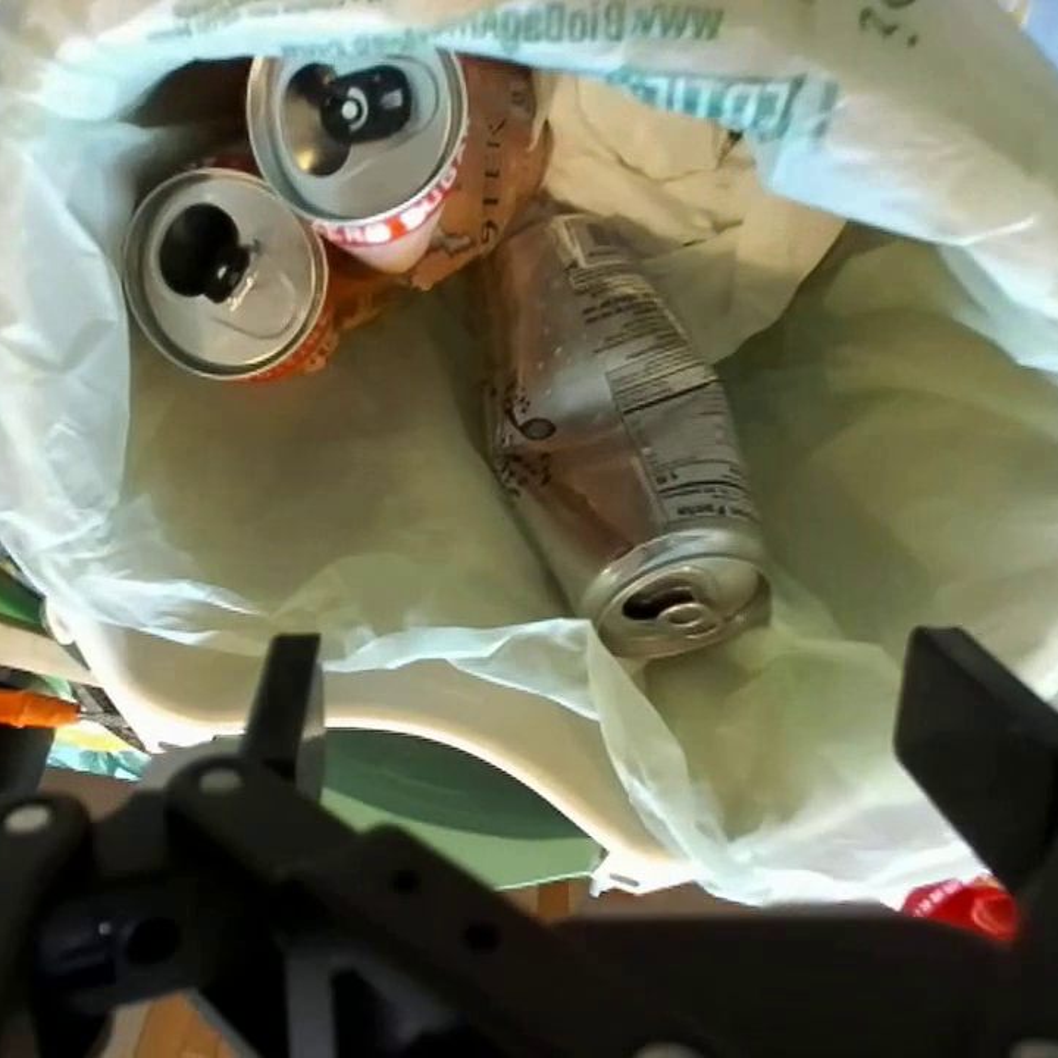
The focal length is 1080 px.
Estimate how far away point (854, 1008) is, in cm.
8.5
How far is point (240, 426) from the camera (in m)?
0.319
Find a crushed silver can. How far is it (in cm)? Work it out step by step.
Pixel: (616, 457)
Opposite edges: (498, 475), (727, 399)
Size in the image = √((727 - 498)² + (475 - 399)²) = 241 px
Physical size ≈ 7.4 cm
Depth = focal length · physical size / size in the image = 1080 · 7.4 / 241 = 33.2 cm
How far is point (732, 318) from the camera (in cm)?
39.6
